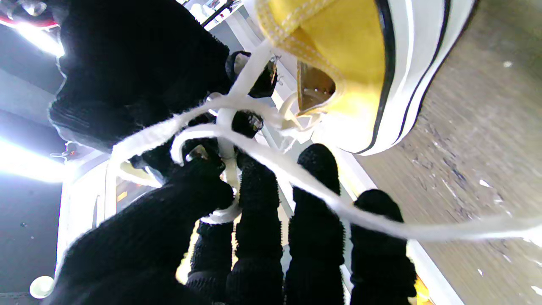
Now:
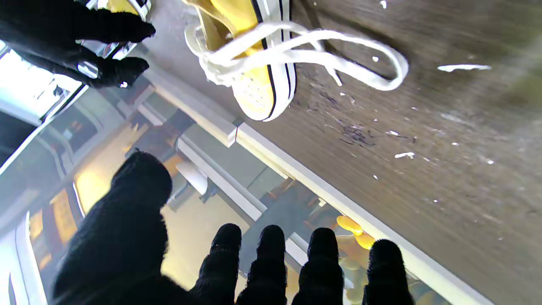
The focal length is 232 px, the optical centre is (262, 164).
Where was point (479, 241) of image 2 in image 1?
out of view
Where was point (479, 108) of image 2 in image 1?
out of view
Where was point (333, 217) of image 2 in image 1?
hidden
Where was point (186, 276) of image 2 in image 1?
hidden
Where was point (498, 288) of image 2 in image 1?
out of view
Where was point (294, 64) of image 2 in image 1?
[419, 112]
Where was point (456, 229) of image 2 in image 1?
out of view
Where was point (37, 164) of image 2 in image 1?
hidden
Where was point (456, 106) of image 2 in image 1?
out of view
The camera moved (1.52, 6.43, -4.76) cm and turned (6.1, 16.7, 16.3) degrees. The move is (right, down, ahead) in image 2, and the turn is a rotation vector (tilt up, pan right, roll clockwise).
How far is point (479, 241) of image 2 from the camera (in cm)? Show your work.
Match in image 1: out of view, so can't triangulate
Depth by eye ≈ 26.5 cm
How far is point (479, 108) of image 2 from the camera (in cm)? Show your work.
Match in image 1: out of view, so can't triangulate
Depth by eye ≈ 13.6 cm
